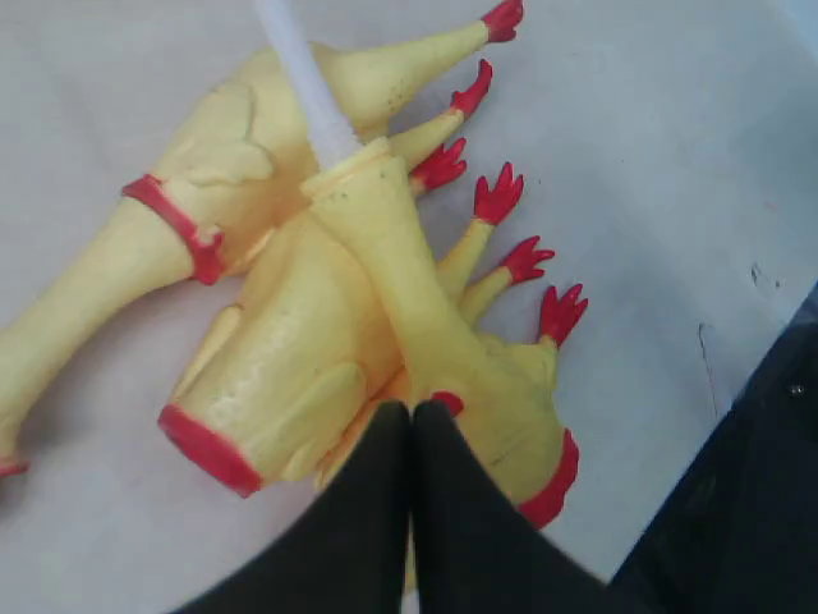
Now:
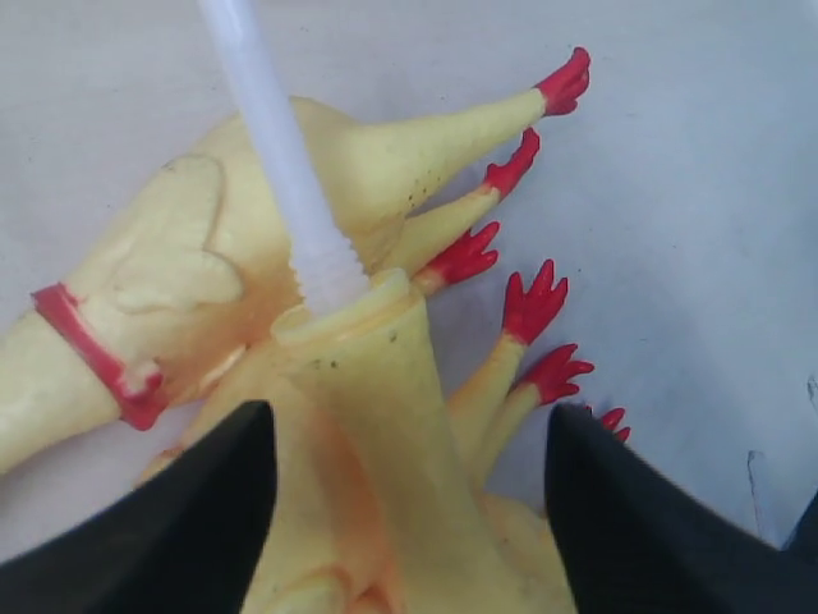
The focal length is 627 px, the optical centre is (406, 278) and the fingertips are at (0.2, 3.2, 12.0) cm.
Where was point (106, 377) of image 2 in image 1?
[185, 235]
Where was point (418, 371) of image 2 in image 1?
[402, 202]
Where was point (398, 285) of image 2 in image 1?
[382, 144]
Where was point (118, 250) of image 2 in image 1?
[184, 146]
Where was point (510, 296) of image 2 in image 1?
[478, 194]
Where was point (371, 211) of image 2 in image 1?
[360, 112]
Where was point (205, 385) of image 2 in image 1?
[248, 260]
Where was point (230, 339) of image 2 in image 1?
[266, 217]
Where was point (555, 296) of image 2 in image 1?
[514, 189]
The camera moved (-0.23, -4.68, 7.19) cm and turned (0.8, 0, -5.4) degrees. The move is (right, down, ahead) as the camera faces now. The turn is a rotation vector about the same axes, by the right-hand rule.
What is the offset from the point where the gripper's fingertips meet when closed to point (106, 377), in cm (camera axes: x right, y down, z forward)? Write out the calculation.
Match in image 1: (185, 235)
Lens distortion: small
With the camera's turn undone = (185, 235) rotated by (-0.8, 0, 5.4) degrees = (190, 223)
Parallax in y = 223 - 377 = -154 px
Pixels from centre = 223 - 278 = -55 px
Depth = (focal length * move down - pixels from centre * move ahead) / parallax = (627 * (-4.68) - (-55) * 7.19) / (-154) = (-2934.36 - (-395.45)) / (-154) = -2538.91 / (-154) = 16.5 cm
Right of the camera = (x - centre x) * depth / focal length = (106 - 406) * 16.5 / 627 = -7.9 cm
Down from the camera = (y - centre y) * depth / focal length = (377 - 278) * 16.5 / 627 = 2.6 cm
Offset = (right, down, depth) - fingertips = (-7.9, 2.6, 16.5) - (0.2, 3.2, 12.0) = (-8.1, -0.6, 4.5) cm
Between the fingers? no
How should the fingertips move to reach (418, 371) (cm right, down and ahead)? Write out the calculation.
Match in image 1: (402, 202)
Lens distortion: small
With the camera's turn undone = (402, 202) rotated by (-0.8, 0, 5.4) degrees = (409, 211)
Parallax in y = 211 - 371 = -160 px
Pixels from centre = 211 - 278 = -67 px
Depth = (focal length * move down - pixels from centre * move ahead) / parallax = (627 * (-4.68) - (-67) * 7.19) / (-160) = (-2934.36 - (-481.73)) / (-160) = -2452.63 / (-160) = 15.3 cm
Right of the camera = (x - centre x) * depth / focal length = (418 - 406) * 15.3 / 627 = 0.3 cm
Down from the camera = (y - centre y) * depth / focal length = (371 - 278) * 15.3 / 627 = 2.3 cm
Offset = (right, down, depth) - fingertips = (0.3, 2.3, 15.3) - (0.2, 3.2, 12.0) = (0.1, -0.9, 3.3) cm
Between the fingers? no
